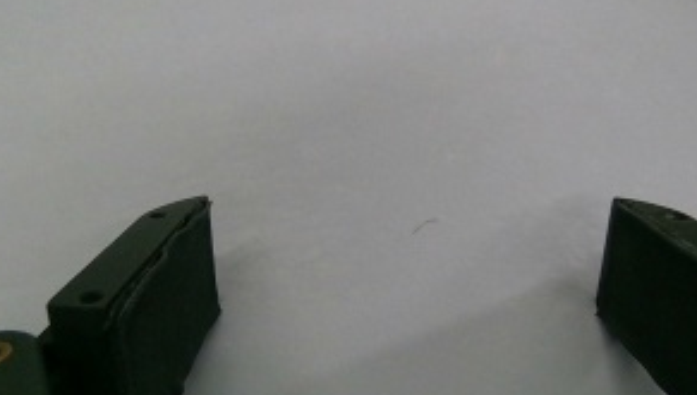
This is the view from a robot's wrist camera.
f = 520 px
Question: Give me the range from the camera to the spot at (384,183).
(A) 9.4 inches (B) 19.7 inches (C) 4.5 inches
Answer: (C) 4.5 inches

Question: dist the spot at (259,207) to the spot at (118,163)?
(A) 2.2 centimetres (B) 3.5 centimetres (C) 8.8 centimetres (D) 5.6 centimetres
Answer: (B) 3.5 centimetres

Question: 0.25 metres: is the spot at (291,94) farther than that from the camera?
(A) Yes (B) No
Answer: (B) No

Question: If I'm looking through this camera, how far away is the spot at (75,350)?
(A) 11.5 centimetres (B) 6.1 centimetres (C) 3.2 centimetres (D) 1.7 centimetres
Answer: (B) 6.1 centimetres

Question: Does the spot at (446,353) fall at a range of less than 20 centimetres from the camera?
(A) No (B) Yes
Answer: (B) Yes

